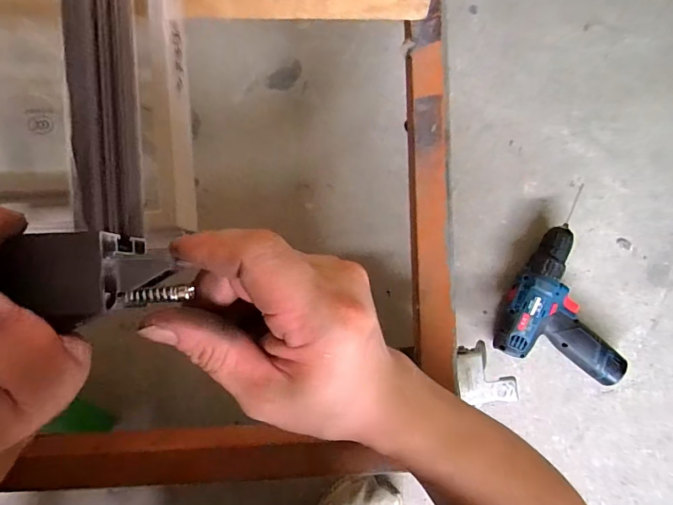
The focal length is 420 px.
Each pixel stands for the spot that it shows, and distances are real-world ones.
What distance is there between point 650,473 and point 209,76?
0.821 metres

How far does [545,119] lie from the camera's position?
23.45 inches

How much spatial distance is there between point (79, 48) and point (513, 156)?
0.543 metres

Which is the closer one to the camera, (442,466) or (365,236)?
(442,466)

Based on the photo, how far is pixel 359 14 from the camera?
407 mm

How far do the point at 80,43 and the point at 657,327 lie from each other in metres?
0.704

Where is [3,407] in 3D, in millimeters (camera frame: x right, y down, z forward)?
(-126, 60, 166)

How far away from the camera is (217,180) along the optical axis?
59.3 centimetres

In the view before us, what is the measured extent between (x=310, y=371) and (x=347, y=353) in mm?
18

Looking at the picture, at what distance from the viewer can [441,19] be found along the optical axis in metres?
0.407

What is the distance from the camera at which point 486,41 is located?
0.599m

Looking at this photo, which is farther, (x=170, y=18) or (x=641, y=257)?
(x=641, y=257)

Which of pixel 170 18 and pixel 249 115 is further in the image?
pixel 249 115

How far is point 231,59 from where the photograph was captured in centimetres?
59.8

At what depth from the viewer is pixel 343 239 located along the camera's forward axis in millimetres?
594

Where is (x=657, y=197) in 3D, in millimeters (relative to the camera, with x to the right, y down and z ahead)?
(470, -80, 579)

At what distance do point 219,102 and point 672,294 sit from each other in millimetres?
692

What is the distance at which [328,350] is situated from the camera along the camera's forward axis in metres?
0.171

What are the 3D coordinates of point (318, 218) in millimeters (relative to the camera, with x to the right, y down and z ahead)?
(-23, -46, 601)

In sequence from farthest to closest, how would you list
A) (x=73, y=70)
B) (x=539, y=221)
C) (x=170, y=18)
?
(x=539, y=221) > (x=170, y=18) > (x=73, y=70)

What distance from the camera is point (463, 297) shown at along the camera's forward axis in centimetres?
58.0

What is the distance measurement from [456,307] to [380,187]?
0.663ft

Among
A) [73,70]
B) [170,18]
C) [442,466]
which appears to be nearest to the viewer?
[73,70]
